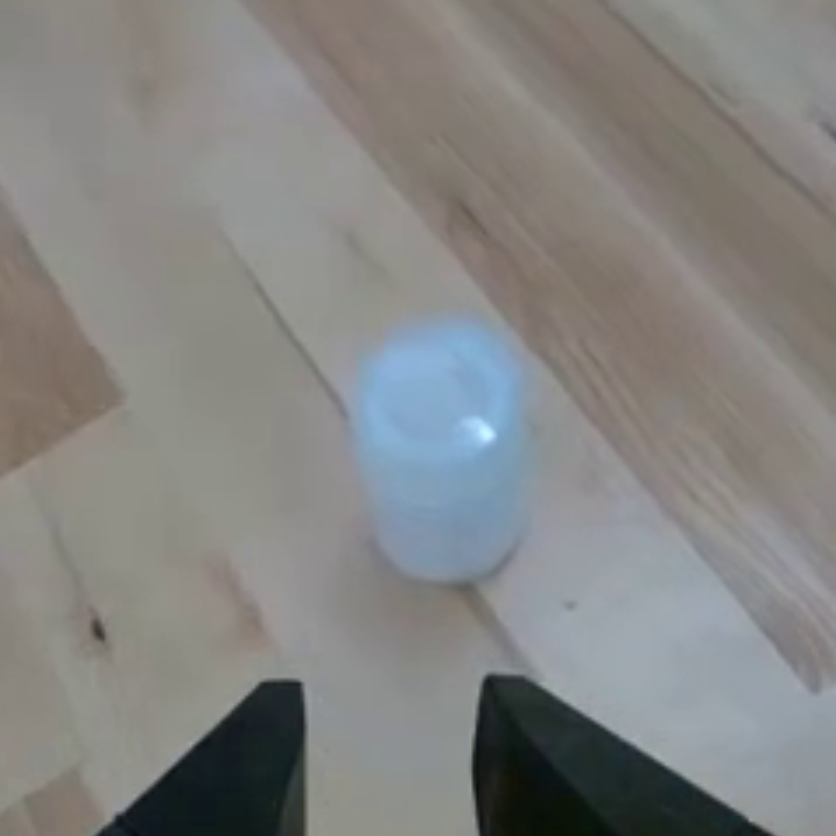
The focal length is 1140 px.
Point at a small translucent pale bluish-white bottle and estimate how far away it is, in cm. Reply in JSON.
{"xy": [438, 428], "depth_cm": 20.2}
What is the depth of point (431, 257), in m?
0.288
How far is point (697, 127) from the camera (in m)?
0.287
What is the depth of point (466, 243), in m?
0.287
